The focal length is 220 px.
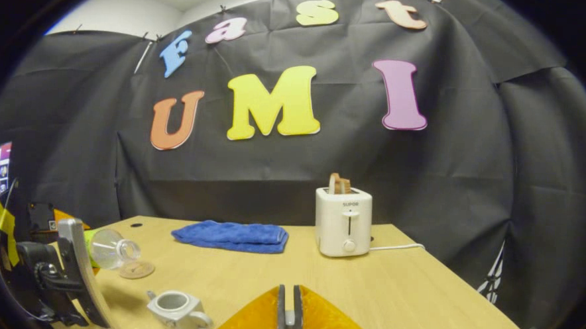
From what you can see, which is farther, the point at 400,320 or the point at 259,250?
the point at 259,250

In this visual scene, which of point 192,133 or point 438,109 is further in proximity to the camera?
point 192,133

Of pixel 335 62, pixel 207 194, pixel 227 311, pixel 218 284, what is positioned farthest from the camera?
pixel 207 194

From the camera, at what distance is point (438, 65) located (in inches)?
22.37

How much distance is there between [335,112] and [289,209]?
1.357 ft

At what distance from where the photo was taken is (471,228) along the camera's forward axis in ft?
1.710

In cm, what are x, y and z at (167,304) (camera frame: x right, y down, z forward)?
(-16.6, 19.6, 17.5)

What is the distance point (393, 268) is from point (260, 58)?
944 mm

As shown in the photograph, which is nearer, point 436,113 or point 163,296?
point 163,296

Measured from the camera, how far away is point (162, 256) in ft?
1.369

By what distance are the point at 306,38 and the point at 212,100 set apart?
19.88 inches

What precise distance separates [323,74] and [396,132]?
0.351m

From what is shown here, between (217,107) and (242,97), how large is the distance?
11.7 cm

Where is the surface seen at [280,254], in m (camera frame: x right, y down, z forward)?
(-0.031, 0.253, 0.479)

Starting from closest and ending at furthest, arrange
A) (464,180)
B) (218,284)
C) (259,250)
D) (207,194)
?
(218,284) < (259,250) < (464,180) < (207,194)

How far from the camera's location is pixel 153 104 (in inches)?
35.97

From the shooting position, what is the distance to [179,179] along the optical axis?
81.0 centimetres

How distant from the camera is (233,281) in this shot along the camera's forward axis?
0.334m

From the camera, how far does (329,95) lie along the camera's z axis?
69.8 centimetres

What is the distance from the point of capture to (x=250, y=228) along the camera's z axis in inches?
24.34

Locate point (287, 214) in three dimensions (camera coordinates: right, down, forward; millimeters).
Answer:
(-20, 196, 713)

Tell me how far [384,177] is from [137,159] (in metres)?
1.120

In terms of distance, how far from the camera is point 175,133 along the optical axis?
855 millimetres
